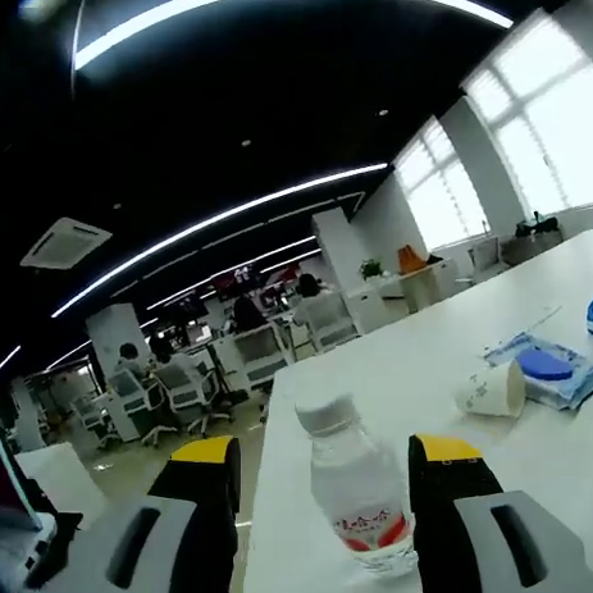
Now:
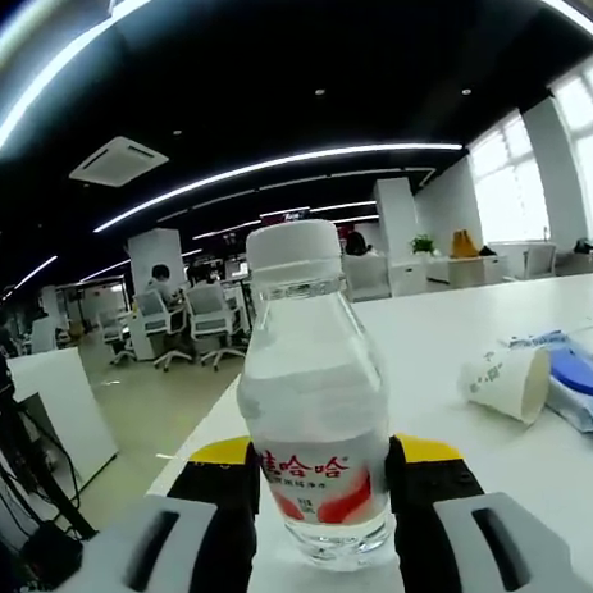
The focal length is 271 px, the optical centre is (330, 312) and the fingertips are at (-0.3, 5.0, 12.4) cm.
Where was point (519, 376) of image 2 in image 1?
[502, 386]
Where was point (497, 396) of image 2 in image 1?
[488, 404]
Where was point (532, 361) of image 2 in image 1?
[508, 372]
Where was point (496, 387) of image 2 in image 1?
[486, 399]
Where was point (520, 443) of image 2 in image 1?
[514, 433]
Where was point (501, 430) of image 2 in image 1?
[499, 427]
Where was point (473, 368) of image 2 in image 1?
[464, 390]
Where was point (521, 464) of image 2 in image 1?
[520, 446]
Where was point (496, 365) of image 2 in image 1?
[482, 384]
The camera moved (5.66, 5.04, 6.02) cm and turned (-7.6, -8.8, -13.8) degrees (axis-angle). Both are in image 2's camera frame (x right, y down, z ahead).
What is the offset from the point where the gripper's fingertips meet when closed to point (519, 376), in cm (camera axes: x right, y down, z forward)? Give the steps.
Match in image 1: (502, 386)
Lens distortion: too large to triangulate
Estimated depth ≈ 18.4 cm
Right of the camera ≈ 16.0 cm
Down from the camera ≈ 5.4 cm
From the fingertips = (right, down, depth) - fingertips = (16.0, 5.4, 18.4) - (-0.3, 5.0, 12.4) = (16.3, 0.4, 6.0) cm
Would closing now pinch that exact spot? no
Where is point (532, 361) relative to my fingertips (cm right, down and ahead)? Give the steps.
Match in image 1: (508, 372)
Lens distortion: too large to triangulate
Estimated depth ≈ 18.2 cm
Right of the camera ≈ 17.3 cm
Down from the camera ≈ 4.2 cm
From the fingertips = (right, down, depth) - fingertips = (17.3, 4.2, 18.2) - (-0.3, 5.0, 12.4) = (17.6, -0.8, 5.8) cm
Would closing now pinch that exact spot? no
